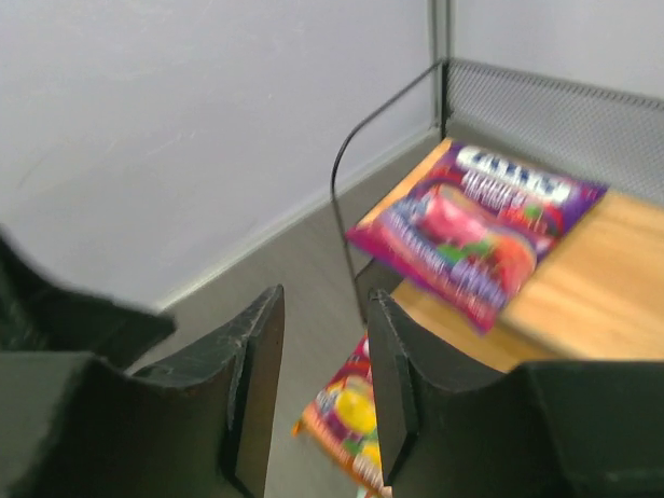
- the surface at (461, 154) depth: 364 mm
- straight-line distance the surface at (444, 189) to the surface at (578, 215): 100 mm
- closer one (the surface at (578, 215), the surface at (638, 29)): the surface at (578, 215)
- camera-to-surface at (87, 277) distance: 565 mm
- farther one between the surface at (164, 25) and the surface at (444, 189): the surface at (164, 25)
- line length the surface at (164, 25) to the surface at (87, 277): 337 mm
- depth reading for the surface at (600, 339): 266 mm
